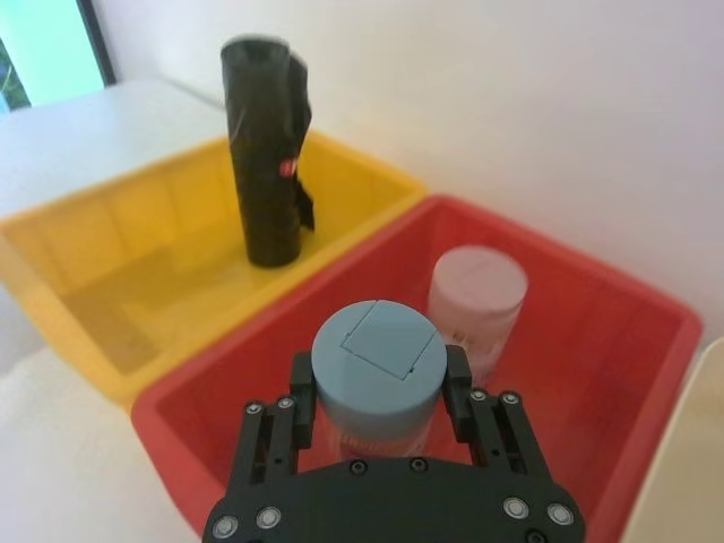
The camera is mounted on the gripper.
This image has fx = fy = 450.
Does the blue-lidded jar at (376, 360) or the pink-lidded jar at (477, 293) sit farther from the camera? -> The pink-lidded jar is more distant.
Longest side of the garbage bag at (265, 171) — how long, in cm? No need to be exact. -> About 16cm.
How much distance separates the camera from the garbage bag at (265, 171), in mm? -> It's roughly 296mm from the lens.
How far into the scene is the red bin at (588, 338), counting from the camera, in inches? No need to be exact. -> Its depth is about 11in.
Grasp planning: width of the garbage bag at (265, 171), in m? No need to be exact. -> The garbage bag at (265, 171): about 0.05m.
